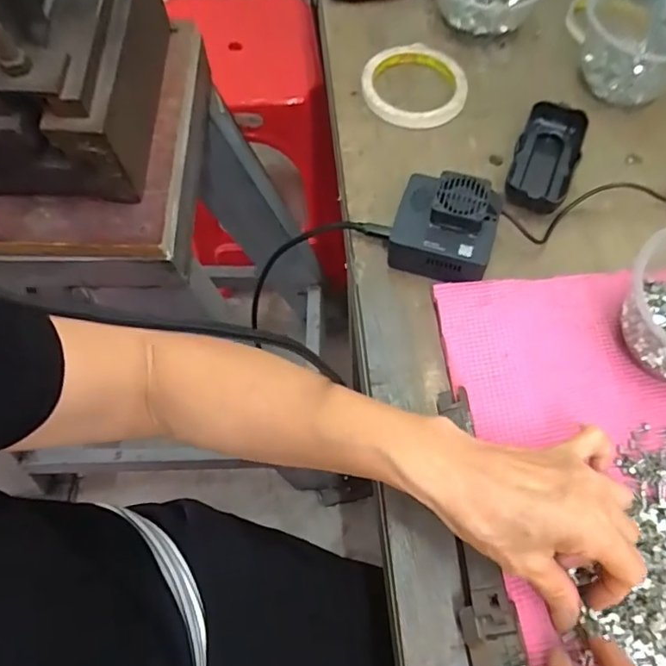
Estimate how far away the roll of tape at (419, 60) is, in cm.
47.7
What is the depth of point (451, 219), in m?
0.377
